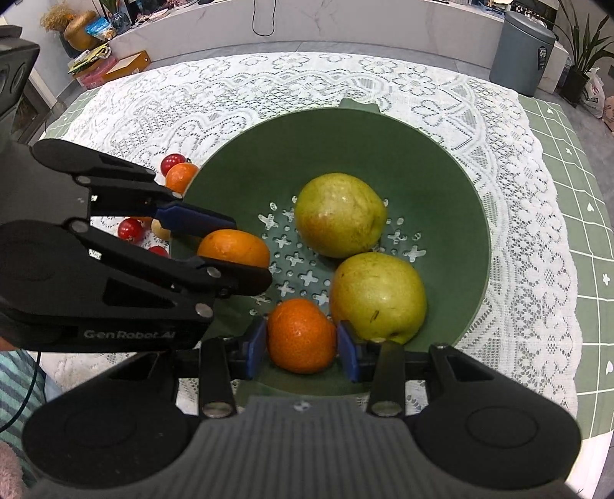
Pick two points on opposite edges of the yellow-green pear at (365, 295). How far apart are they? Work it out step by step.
Physical size ~ 6.1 cm
Edge pixels: (330, 289), (427, 306)
Size in pixels = sqrt((427 - 330)**2 + (306 - 289)**2) = 98 px
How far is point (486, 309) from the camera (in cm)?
19.9
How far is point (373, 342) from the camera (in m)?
0.10
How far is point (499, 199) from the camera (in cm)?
23.8
